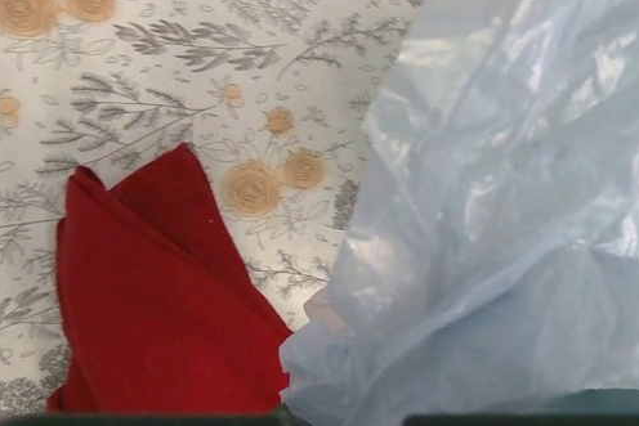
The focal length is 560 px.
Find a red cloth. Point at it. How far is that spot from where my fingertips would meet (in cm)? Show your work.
Where the fingertips would meet: pixel (373, 329), depth: about 14.9 cm
Red cloth: pixel (175, 331), depth: about 31.2 cm
Forward = object depth - fingertip depth = 31.2 - 14.9 = 16.3 cm
Right of the fingertips: about -11.4 cm
Down from the fingertips: about 2.2 cm
Distance = sqrt(forward^2 + right^2 + down^2) = sqrt(16.3^2 + (-11.4)^2 + 2.2^2) = 20.0 cm
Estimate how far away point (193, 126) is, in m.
0.38
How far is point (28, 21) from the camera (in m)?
0.35
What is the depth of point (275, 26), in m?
0.40
